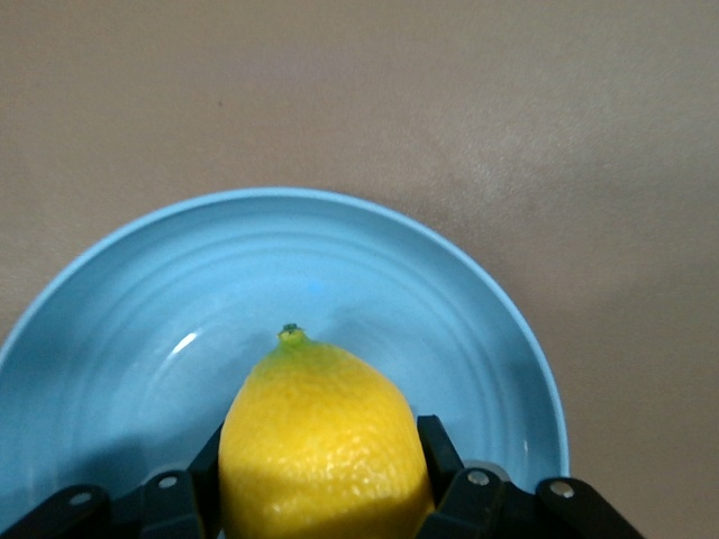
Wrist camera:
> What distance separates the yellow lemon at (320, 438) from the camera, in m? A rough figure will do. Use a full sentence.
The distance from the camera to the yellow lemon at (320, 438) is 0.10 m.
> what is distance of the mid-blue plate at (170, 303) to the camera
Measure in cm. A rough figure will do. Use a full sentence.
The z-distance from the camera to the mid-blue plate at (170, 303) is 15 cm.
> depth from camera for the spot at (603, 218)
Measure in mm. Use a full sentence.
Measured from the camera, the spot at (603, 218) is 169 mm away.
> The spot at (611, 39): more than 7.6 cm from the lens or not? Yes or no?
yes
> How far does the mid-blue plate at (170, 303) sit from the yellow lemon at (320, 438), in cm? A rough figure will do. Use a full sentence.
The 3D distance between the yellow lemon at (320, 438) and the mid-blue plate at (170, 303) comes to 8 cm.
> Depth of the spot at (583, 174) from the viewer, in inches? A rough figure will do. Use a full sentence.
The distance between the lens and the spot at (583, 174) is 7 in.
